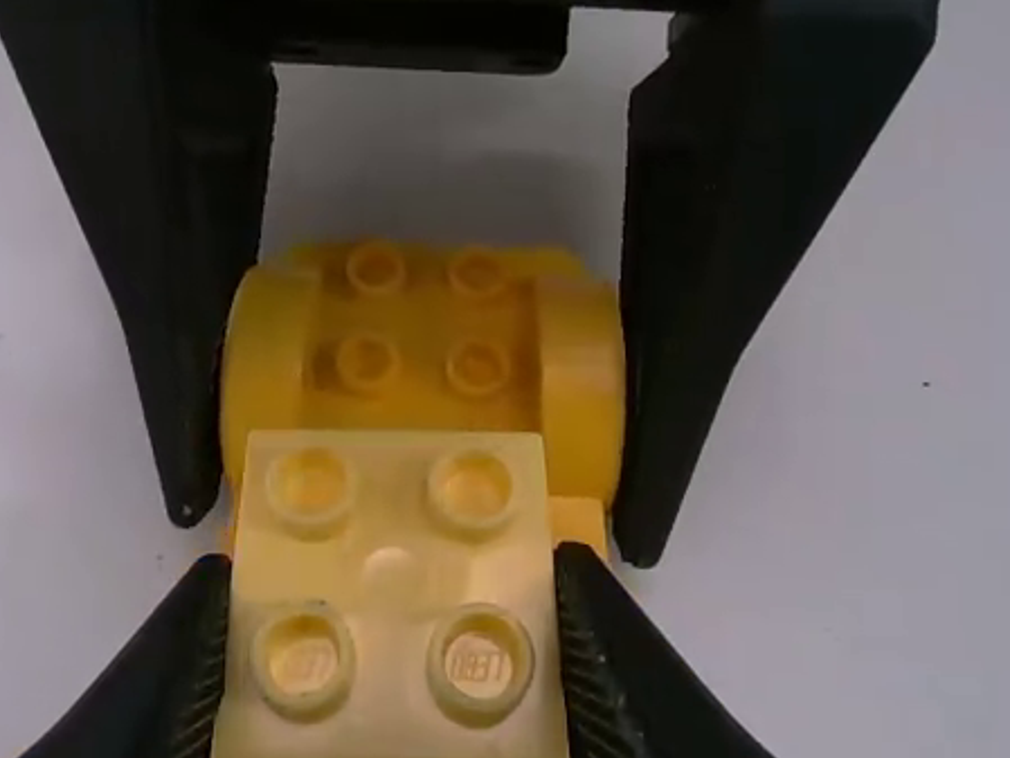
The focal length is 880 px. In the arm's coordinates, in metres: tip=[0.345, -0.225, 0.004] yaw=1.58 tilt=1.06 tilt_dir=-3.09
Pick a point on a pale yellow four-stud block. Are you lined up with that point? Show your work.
Pale yellow four-stud block: at (390, 624)
Where the gripper would land if lowered straight down: (392, 601)
Error right in the picture ≈ 0.000 m
Error up in the picture ≈ -0.002 m
Picture right, in the arm's axes = (cos(yaw), sin(yaw)) = (cos(1.58), sin(1.58)) = (-0.009, 1.000)
Picture up, in the arm's axes = (-sin(yaw), cos(yaw)) = (-1.000, -0.009)
Move = error right × picture right + error up × picture up = 0.000 × (-0.009, 1.000) + (-0.002) × (-1.000, -0.009) = (0.002, 0.000) m
Target = tip + move = (0.345, -0.225) + (0.002, 0.000) = (0.347, -0.225) m
Distance to move = √(0.002² + 0.000²) = 0.002 m
Lined up (within 0.02 m)? 0.002 < 0.02, so yes
